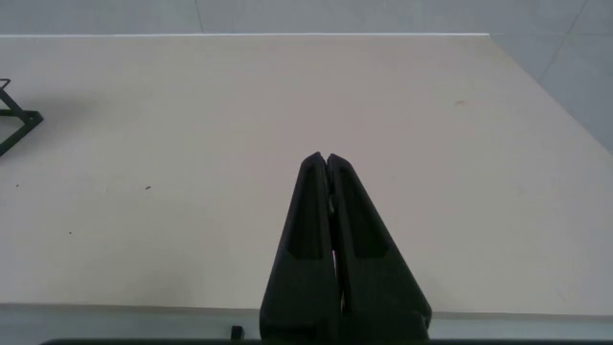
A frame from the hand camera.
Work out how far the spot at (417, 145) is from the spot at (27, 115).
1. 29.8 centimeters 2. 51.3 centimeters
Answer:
2.
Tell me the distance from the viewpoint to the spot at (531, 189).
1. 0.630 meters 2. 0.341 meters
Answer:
2.
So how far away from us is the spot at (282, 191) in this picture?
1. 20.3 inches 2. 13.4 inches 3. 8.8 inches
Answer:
2.
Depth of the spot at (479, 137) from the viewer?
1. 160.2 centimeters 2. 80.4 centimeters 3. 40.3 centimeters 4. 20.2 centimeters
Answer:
3.
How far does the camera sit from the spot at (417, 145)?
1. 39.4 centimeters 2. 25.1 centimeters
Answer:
1.
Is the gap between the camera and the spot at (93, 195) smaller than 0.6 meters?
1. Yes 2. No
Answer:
1.
